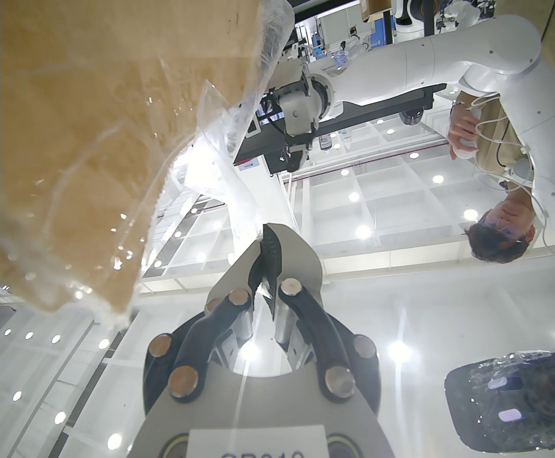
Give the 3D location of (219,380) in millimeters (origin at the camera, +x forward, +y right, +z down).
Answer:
(59, -14, 42)

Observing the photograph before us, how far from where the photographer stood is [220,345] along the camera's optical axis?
7.2cm

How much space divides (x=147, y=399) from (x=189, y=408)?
1.7cm

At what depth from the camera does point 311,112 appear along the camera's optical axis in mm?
299

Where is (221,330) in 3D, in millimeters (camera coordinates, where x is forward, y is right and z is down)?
(72, -17, 34)

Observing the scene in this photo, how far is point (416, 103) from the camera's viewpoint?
580mm

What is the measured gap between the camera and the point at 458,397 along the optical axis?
36.4 cm

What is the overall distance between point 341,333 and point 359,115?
0.727m

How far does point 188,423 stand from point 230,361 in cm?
3.1

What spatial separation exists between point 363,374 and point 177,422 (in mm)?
53

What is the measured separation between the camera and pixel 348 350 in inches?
2.67

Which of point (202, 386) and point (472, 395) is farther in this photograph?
point (472, 395)

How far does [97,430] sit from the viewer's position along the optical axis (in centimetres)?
322.8

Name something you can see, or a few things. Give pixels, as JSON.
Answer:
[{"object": "round white ceiling lamps", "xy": [439, 179]}, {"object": "crumpled clear plastic film", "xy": [212, 165]}]

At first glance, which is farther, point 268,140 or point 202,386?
point 268,140

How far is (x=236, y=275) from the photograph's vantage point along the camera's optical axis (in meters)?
0.096

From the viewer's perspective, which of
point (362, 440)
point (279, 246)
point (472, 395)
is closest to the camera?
point (362, 440)

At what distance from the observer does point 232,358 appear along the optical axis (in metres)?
0.083
